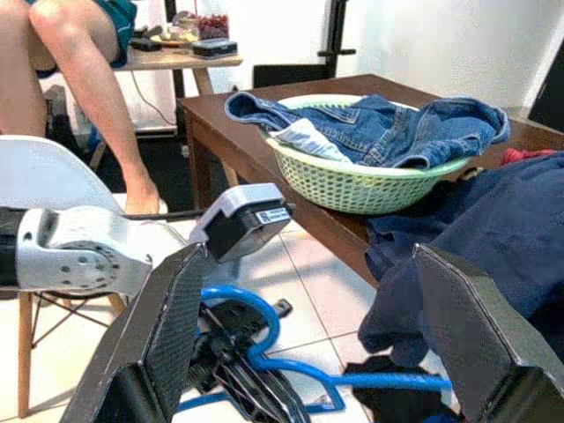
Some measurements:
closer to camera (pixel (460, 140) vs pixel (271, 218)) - pixel (271, 218)
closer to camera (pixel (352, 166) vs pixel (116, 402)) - pixel (116, 402)
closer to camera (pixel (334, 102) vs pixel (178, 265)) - pixel (178, 265)
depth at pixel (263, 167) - 58 cm
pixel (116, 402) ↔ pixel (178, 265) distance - 3 cm
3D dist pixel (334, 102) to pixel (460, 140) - 24 cm
